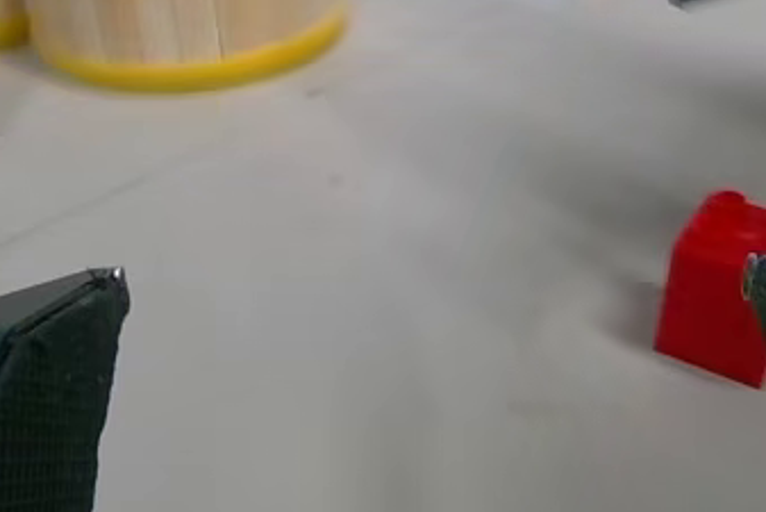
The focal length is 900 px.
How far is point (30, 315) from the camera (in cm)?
8.0
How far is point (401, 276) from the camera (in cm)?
27.6
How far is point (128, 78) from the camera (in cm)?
38.8
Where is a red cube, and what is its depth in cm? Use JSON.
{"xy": [708, 331], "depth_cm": 22.9}
